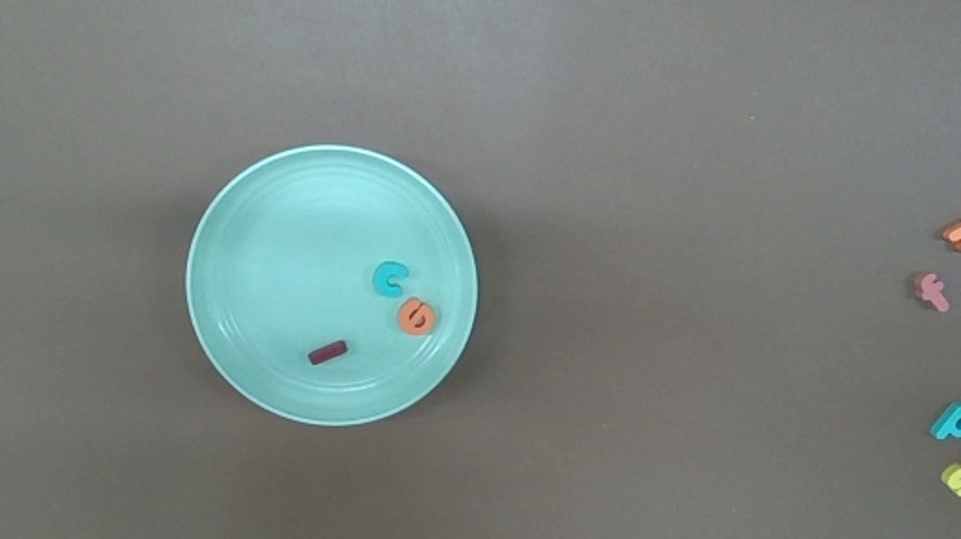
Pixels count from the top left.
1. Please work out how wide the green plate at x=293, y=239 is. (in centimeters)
19.6 cm.
